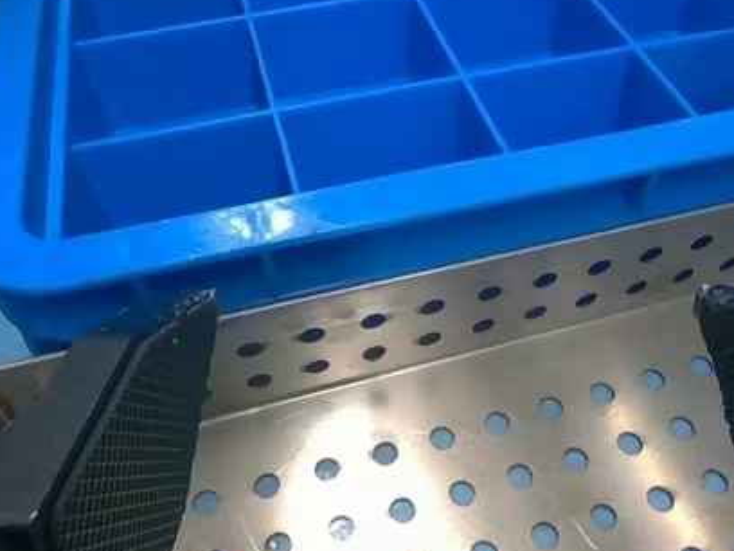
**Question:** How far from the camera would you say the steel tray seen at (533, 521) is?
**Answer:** The steel tray seen at (533, 521) sits about 0.170 m away.

